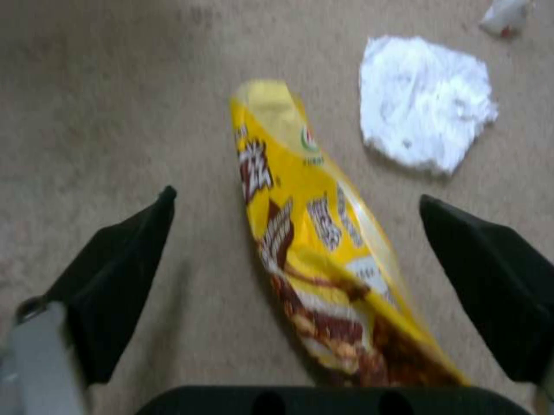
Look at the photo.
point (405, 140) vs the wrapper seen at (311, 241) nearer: the wrapper seen at (311, 241)
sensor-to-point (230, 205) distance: 0.17 meters
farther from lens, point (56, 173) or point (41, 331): point (56, 173)
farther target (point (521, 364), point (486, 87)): point (486, 87)
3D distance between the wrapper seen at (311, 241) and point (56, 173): 0.14 meters
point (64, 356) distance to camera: 0.06 meters
